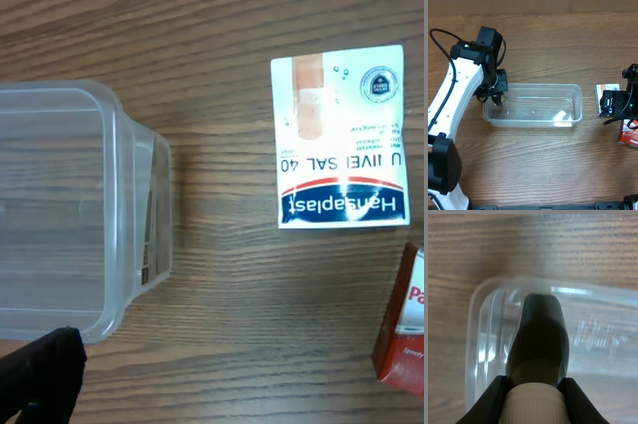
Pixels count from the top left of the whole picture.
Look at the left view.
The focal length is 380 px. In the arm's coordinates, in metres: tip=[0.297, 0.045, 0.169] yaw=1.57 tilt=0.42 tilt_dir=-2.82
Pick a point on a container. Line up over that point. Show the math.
Container: at (4, 212)
Spot straight below the gripper: (295, 252)
Offset right in the picture ≈ -0.240 m
Offset up in the picture ≈ 0.026 m
Picture right, in the arm's axes = (cos(yaw), sin(yaw)) = (cos(1.57), sin(1.57)) = (0.001, 1.000)
Picture up, in the arm's axes = (-sin(yaw), cos(yaw)) = (-1.000, 0.001)
Move = offset right · picture right + offset up · picture up = -0.240 · (0.001, 1.000) + 0.026 · (-1.000, 0.001) = (-0.026, -0.240) m
Target = tip + move = (0.297, 0.045) + (-0.026, -0.240) = (0.271, -0.195) m
Length of the move = √((-0.026)² + (-0.240)²) = 0.241 m
Lined up to begin with (within 0.02 m)? 0.241 ≥ 0.02, so no
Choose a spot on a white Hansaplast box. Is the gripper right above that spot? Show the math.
White Hansaplast box: at (339, 134)
Spot straight below the gripper: (295, 252)
Offset right in the picture ≈ 0.027 m
Offset up in the picture ≈ 0.077 m
Picture right, in the arm's axes = (cos(yaw), sin(yaw)) = (cos(1.57), sin(1.57)) = (0.001, 1.000)
Picture up, in the arm's axes = (-sin(yaw), cos(yaw)) = (-1.000, 0.001)
Move = offset right · picture right + offset up · picture up = 0.027 · (0.001, 1.000) + 0.077 · (-1.000, 0.001) = (-0.077, 0.027) m
Target = tip + move = (0.297, 0.045) + (-0.077, 0.027) = (0.220, 0.072) m
Length of the move = √((-0.077)² + 0.027²) = 0.082 m
Lined up (within 0.02 m)? 0.082 ≥ 0.02, so no
